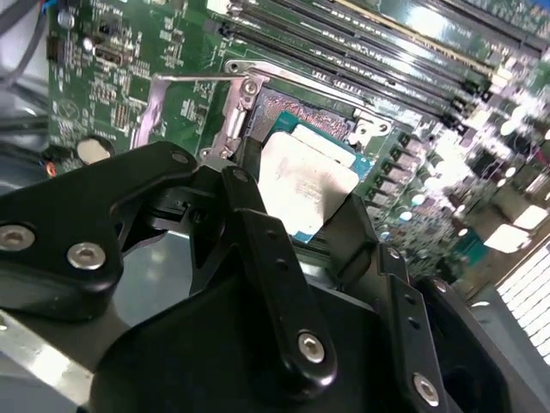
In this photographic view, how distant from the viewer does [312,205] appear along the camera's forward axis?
0.545ft

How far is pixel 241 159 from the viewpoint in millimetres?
135

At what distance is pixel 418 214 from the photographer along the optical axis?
0.793 ft

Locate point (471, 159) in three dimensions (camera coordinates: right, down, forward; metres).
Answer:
(0.127, -0.028, 0.217)

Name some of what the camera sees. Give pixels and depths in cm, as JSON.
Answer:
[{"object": "cpu", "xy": [301, 176], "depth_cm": 14.9}]

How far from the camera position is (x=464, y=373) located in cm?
9.0

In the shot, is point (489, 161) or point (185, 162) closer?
point (185, 162)

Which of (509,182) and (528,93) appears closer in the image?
(528,93)

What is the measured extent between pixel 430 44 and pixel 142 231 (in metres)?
0.170

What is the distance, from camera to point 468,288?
248 mm

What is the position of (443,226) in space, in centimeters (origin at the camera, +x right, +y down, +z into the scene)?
(12.4, 1.7, 24.8)

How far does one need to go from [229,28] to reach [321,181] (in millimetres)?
92

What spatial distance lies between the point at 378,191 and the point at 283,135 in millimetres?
112

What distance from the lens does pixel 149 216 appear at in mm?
105

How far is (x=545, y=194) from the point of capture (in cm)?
21.1

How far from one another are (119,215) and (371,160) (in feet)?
0.561

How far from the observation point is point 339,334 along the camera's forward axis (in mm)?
79

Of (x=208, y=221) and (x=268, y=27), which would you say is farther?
(x=268, y=27)
